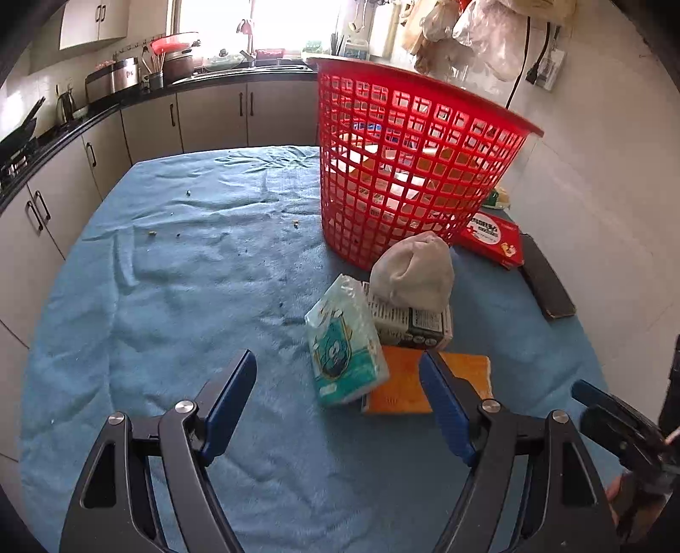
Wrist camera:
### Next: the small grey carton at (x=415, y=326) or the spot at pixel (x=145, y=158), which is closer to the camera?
Of the small grey carton at (x=415, y=326) and the spot at pixel (x=145, y=158), the shallower in depth is the small grey carton at (x=415, y=326).

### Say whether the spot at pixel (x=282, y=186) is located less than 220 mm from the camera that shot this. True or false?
False

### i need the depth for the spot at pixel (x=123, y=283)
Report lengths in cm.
The depth of the spot at pixel (x=123, y=283) is 19.7 cm.

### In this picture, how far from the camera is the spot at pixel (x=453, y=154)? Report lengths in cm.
The spot at pixel (x=453, y=154) is at a depth of 13.6 cm.

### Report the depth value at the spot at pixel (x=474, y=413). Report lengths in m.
The camera is separated from the spot at pixel (x=474, y=413) by 0.070 m.

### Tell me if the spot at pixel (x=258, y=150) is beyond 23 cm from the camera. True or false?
True

